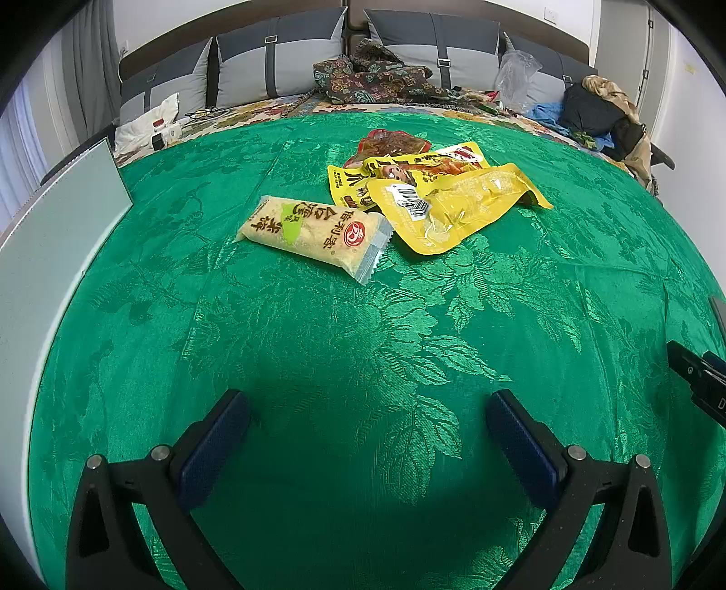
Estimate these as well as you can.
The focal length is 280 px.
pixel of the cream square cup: not in this picture
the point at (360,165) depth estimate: 23.5cm
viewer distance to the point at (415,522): 8.4cm
